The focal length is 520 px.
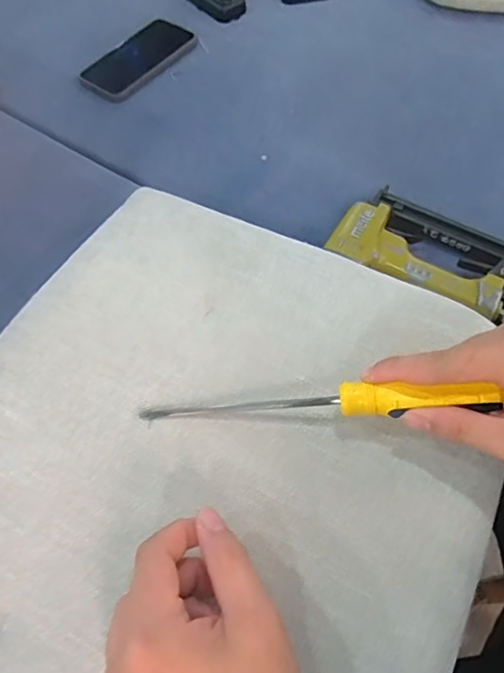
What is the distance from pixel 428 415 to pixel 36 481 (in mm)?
263

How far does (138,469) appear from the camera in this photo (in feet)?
1.16

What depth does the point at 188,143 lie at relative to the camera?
639 mm

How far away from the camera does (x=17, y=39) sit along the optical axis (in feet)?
2.39

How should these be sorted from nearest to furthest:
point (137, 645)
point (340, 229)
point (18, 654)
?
point (137, 645) < point (18, 654) < point (340, 229)

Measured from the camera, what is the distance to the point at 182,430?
366mm

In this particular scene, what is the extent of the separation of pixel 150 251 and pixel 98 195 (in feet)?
0.63

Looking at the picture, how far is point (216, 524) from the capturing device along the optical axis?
298 mm

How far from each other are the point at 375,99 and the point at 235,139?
0.626ft

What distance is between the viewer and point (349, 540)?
1.080ft

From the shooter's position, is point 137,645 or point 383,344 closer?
point 137,645

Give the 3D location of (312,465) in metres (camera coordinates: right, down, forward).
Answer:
(0.041, 0.088, 0.354)

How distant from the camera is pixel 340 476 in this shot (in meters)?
0.35

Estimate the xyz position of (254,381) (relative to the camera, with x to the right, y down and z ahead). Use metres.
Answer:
(0.002, 0.033, 0.383)

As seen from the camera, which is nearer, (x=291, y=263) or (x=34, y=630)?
(x=34, y=630)

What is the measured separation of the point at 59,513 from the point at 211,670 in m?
0.15

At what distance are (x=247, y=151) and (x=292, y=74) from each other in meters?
0.15

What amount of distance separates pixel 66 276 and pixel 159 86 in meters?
0.39

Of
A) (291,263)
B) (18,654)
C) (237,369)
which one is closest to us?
(18,654)

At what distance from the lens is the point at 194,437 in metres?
0.36

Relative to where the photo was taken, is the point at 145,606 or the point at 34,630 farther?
the point at 34,630

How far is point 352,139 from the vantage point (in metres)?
0.64

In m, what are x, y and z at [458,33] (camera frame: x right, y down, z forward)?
(0.298, -0.437, 0.750)
